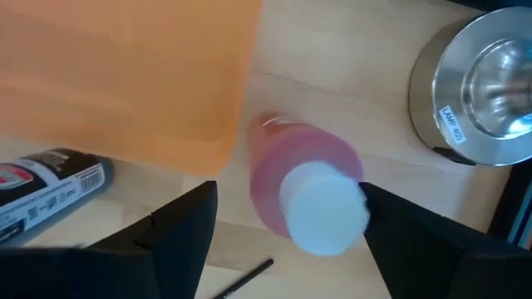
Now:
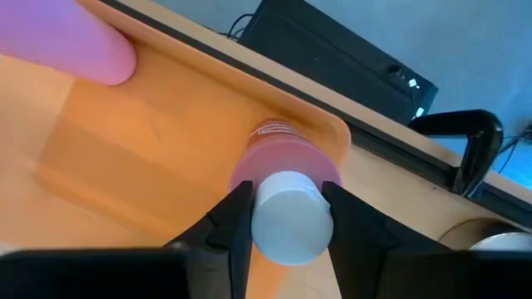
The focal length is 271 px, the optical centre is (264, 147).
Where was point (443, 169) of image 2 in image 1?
out of view
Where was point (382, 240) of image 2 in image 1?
on the gripper
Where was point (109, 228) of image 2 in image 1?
[52, 119]
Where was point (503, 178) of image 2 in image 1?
out of view
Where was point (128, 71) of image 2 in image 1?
out of view
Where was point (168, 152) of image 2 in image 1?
[91, 12]
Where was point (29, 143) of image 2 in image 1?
out of view
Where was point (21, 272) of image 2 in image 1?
on the gripper
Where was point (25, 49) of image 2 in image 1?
out of view
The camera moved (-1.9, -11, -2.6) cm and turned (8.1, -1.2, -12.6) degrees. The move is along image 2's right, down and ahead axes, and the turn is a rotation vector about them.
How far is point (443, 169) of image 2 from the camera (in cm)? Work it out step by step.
Match in image 1: out of view, so can't triangulate
Estimated depth ~ 24.9 cm
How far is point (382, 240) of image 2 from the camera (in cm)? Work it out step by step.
Match in image 1: it moves with the camera, so can't triangulate
Estimated depth ~ 6.2 cm
